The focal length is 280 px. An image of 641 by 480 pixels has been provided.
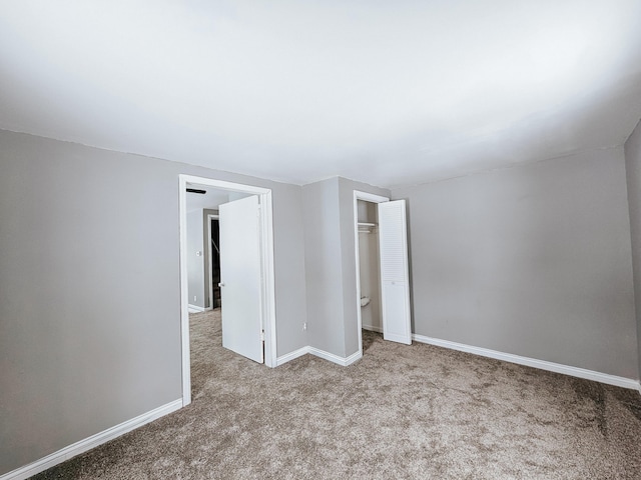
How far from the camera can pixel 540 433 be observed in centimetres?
197

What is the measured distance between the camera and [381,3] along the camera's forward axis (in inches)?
38.6

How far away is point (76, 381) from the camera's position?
198cm

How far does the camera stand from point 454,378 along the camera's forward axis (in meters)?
2.80

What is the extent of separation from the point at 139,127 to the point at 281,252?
6.37 feet

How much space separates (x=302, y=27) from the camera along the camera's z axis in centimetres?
108

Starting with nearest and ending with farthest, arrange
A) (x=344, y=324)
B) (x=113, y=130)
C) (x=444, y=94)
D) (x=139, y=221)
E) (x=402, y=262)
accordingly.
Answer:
(x=444, y=94) < (x=113, y=130) < (x=139, y=221) < (x=344, y=324) < (x=402, y=262)

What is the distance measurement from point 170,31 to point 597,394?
397 cm

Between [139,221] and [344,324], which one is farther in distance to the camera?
[344,324]

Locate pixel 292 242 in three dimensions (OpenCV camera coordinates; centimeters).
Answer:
(-35, 3, 354)

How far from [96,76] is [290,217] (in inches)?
93.6

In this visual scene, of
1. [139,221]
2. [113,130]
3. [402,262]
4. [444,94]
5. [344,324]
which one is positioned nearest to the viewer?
[444,94]

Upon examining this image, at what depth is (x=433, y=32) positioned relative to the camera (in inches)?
44.0

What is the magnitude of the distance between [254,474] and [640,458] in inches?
94.5

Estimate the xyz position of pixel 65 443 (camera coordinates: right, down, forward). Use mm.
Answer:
(-1766, 1412, 1910)

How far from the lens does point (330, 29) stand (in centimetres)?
109

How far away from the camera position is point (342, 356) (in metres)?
3.21

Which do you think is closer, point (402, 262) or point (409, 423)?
point (409, 423)

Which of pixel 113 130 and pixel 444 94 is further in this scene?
pixel 113 130

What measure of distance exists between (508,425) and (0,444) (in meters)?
3.39

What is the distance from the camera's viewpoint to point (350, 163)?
2.81 meters

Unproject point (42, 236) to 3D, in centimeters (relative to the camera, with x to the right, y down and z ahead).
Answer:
(-190, -2, 188)

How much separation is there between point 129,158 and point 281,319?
225 centimetres
